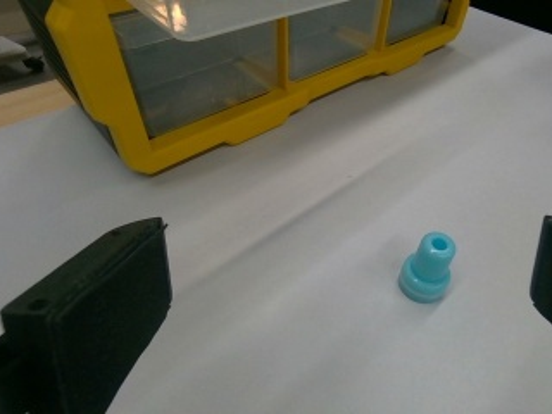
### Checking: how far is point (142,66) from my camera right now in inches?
8.9 inches

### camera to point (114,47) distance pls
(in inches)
7.8 inches

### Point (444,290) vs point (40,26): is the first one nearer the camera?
Yes

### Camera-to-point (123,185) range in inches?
10.4 inches

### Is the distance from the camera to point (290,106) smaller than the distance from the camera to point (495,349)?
No

